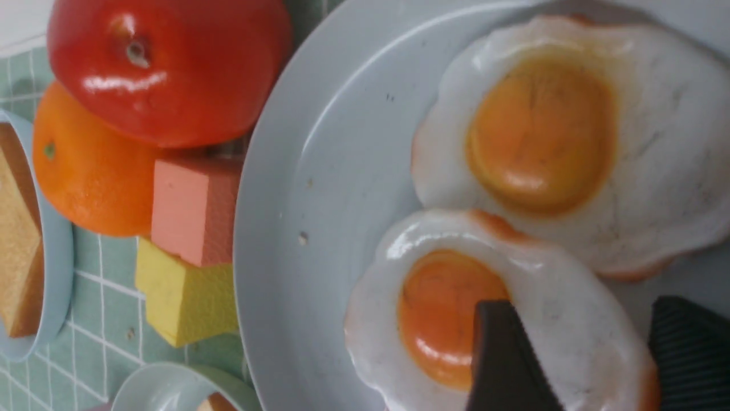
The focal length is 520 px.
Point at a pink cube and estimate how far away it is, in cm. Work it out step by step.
Location: (196, 181)
Endpoints: (193, 264), (199, 158)
Apparent span = √((199 − 193)² + (264 − 158)²) = 106 px
Actual span ≈ 4.1 cm
Distance = focal length × actual span ÷ apparent span = 520 × 4.1 ÷ 106 = 20.1 cm
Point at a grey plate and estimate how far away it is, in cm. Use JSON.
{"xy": [325, 183], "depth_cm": 18.7}
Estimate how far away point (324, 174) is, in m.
0.187
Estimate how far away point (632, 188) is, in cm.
12.1
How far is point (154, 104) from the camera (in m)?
0.158
